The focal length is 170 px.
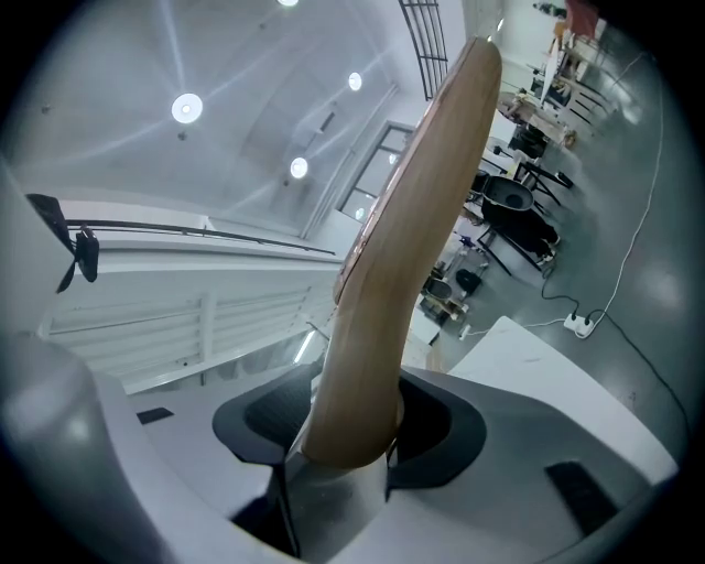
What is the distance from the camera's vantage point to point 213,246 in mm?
1358

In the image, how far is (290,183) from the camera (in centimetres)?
403.9

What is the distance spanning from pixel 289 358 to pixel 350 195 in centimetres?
493.6

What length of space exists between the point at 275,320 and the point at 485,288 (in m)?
3.741

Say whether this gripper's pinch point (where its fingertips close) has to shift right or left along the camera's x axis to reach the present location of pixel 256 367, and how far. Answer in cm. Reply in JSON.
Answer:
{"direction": "left", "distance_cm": 75.6}

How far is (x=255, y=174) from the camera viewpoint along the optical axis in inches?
125.20

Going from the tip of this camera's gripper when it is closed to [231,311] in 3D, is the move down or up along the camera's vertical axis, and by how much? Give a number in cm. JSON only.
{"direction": "down", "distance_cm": 34.2}

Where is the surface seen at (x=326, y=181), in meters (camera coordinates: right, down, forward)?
(-0.764, -3.136, 4.734)

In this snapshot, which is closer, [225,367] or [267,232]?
[225,367]

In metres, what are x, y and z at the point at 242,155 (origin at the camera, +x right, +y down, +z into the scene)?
(-2.320, -2.699, 2.707)

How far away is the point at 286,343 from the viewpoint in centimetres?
134.0

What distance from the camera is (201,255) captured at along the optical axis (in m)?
1.278

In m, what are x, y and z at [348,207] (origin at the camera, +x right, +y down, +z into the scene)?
(-0.077, -2.333, 5.012)

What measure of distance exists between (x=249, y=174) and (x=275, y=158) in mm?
768

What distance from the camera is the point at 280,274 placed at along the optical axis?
1975 millimetres

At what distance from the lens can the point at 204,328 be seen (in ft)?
4.970

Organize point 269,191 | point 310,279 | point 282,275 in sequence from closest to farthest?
point 282,275 → point 310,279 → point 269,191

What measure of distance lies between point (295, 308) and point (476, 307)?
3.238 m

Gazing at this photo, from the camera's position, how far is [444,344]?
8.498 feet

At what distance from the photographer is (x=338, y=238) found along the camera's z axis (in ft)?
15.808

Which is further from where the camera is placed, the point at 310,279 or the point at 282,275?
the point at 310,279

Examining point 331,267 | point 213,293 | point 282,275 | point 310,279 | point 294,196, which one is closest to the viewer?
point 213,293

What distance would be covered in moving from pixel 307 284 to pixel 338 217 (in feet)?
8.729

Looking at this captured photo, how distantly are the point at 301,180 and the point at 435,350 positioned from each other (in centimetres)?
539.2

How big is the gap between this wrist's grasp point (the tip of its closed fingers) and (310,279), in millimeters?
2501

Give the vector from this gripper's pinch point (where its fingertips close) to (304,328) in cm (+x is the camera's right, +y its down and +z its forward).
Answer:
(-42.1, 38.4, 137.2)

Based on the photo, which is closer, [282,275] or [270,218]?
[282,275]
